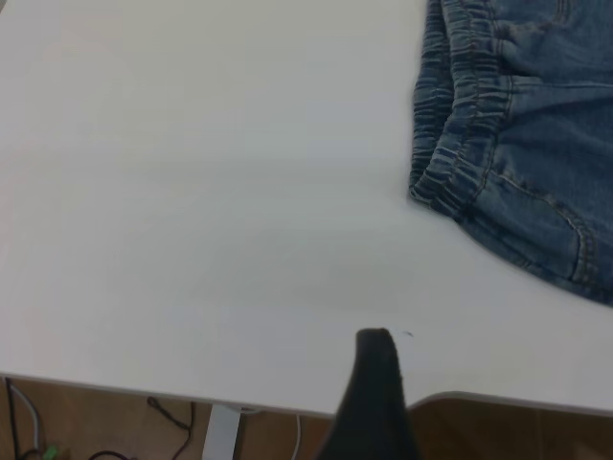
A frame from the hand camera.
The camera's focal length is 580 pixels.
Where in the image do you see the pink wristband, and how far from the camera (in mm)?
Not in view.
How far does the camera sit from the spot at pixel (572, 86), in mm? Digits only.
478
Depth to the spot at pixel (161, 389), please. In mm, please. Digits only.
375
